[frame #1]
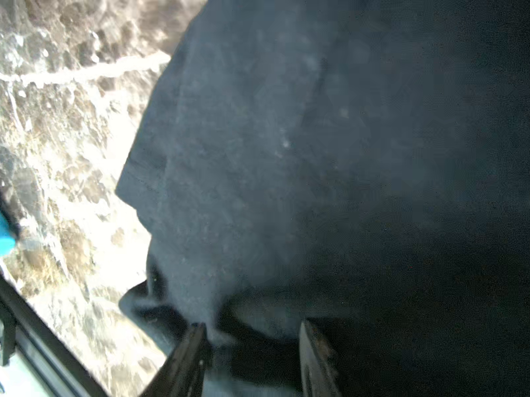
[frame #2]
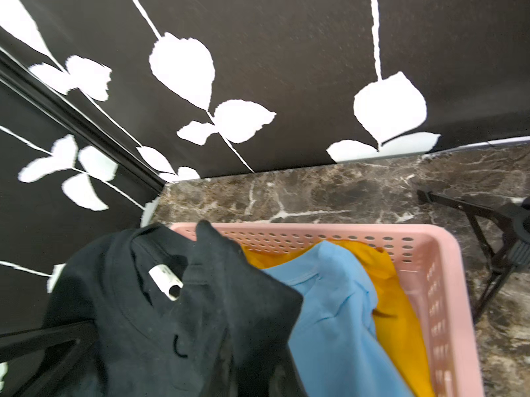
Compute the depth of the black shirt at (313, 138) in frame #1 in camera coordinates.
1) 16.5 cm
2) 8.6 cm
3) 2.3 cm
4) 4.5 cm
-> 2) 8.6 cm
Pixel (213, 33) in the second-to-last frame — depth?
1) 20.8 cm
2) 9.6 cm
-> 2) 9.6 cm
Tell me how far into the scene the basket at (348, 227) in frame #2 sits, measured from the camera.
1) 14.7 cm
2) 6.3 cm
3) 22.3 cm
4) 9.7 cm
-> 3) 22.3 cm
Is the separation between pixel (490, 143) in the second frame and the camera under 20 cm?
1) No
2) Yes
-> 1) No
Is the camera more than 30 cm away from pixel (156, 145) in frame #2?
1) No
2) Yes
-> 2) Yes
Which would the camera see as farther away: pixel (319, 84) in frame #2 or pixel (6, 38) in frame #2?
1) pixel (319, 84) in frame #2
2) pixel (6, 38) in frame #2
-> 2) pixel (6, 38) in frame #2
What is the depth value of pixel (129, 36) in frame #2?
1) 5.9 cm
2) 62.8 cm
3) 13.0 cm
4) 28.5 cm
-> 4) 28.5 cm
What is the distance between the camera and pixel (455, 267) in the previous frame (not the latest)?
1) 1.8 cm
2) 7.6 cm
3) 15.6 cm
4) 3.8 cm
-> 2) 7.6 cm
